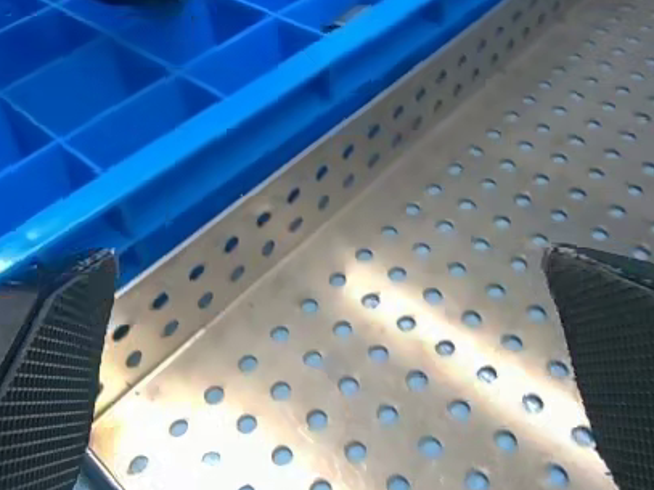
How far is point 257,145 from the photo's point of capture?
0.204m

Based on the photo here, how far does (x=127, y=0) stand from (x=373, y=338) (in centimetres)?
17.6

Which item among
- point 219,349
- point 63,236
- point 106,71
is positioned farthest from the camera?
point 106,71

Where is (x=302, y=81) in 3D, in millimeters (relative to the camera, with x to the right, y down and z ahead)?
(-8, -53, 202)

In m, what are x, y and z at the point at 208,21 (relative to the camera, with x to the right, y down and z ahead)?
(-0.058, -0.110, 0.301)

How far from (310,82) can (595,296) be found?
0.142m

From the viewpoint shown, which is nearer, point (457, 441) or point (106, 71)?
point (457, 441)

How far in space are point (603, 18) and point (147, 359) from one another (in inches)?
10.98

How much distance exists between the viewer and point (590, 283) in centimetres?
9.5

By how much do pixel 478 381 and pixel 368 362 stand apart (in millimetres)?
33

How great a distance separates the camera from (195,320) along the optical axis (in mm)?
204

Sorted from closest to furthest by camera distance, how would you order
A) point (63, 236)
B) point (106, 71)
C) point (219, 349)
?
1. point (63, 236)
2. point (219, 349)
3. point (106, 71)

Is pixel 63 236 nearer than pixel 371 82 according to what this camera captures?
Yes

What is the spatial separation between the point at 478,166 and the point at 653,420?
0.190 meters

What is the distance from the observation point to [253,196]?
196mm

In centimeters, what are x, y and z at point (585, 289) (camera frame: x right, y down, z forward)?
(3.7, 0.6, 9.6)

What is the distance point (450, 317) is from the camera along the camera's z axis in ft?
0.707

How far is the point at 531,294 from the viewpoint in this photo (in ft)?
0.724

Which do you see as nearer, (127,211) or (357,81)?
(127,211)

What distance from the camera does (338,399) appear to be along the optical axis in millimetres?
197

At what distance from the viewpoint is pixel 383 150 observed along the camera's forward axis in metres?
0.250

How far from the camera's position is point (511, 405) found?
0.639 ft
